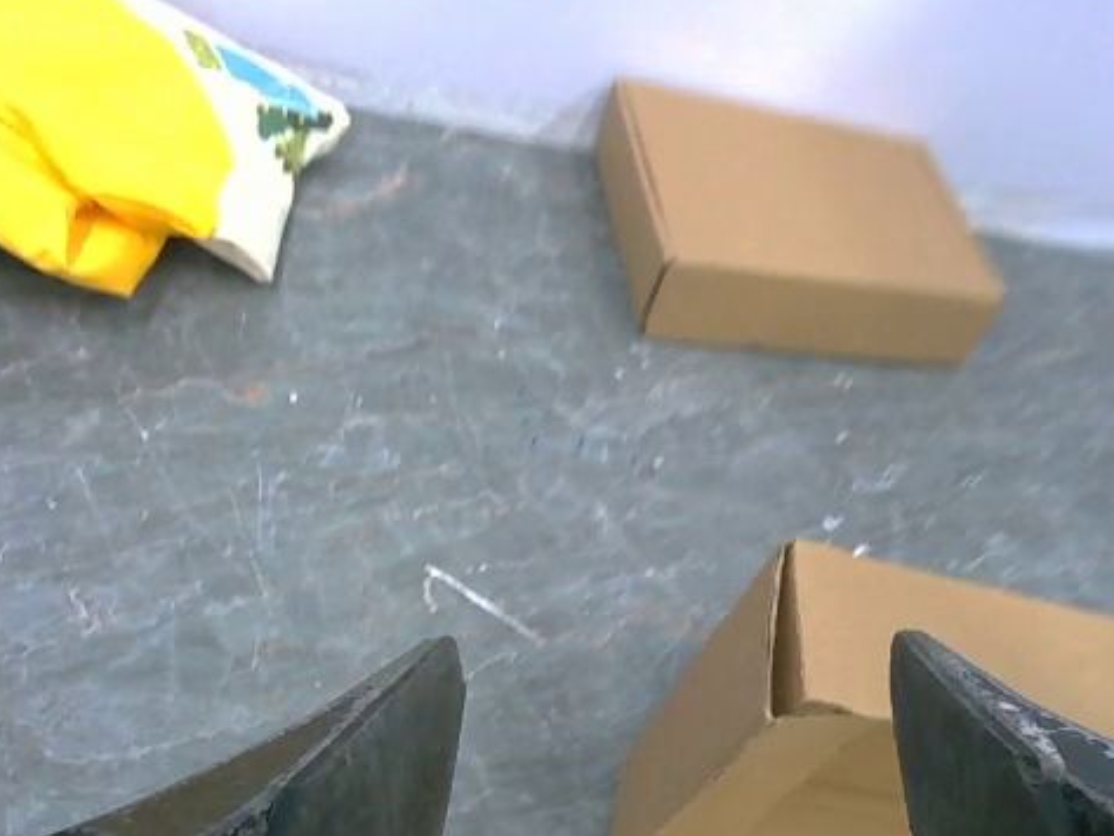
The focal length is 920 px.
Q1. How long does the box @ column 783, row 231 measure from end to end?
A1. around 28.0 centimetres

Q2. What distance separates the box @ column 783, row 231 from the camera?
A2. around 60.1 centimetres

